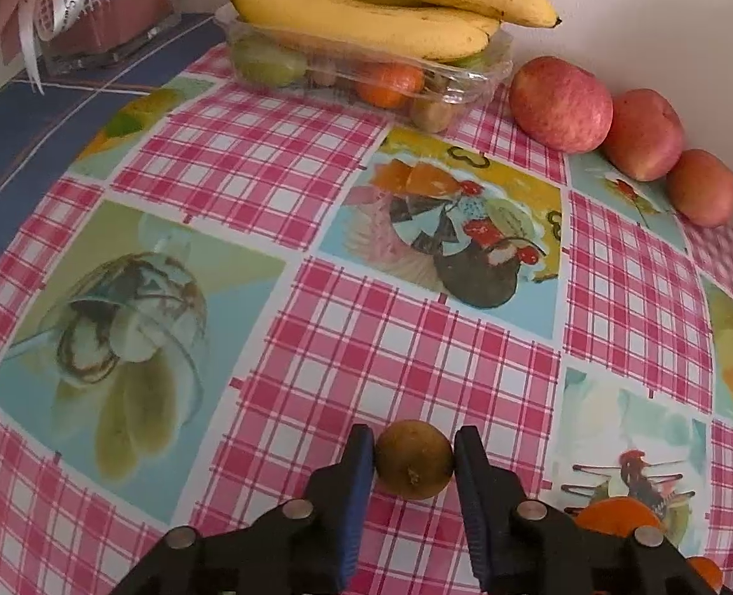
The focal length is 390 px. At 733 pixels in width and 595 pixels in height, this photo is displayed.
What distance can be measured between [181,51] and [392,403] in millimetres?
324

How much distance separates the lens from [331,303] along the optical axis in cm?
15.7

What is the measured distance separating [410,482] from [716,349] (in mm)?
230

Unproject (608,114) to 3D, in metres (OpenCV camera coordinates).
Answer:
(0.165, -0.135, 0.216)

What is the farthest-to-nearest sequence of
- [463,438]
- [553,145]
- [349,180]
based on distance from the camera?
[553,145] > [349,180] > [463,438]

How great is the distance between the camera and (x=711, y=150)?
0.244m

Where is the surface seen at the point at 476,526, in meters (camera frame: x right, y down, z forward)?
(0.024, 0.052, 0.075)

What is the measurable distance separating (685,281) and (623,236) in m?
0.060

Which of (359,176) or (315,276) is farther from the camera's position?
(359,176)

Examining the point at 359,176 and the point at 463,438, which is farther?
the point at 359,176

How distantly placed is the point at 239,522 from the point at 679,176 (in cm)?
37.5

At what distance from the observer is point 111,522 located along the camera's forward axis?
0.329 ft

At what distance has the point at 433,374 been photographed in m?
0.148

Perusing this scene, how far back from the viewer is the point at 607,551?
0.056 metres

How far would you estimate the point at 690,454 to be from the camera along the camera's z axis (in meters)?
0.143

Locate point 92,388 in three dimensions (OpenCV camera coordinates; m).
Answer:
(-0.109, 0.032, 0.123)

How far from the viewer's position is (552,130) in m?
0.228

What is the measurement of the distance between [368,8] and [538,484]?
0.254 m

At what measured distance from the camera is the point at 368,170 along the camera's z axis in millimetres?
197

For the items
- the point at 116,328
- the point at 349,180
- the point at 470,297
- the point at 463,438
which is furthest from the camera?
the point at 349,180

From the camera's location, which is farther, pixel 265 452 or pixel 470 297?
pixel 470 297

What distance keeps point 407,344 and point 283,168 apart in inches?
4.29

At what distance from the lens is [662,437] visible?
0.480 ft
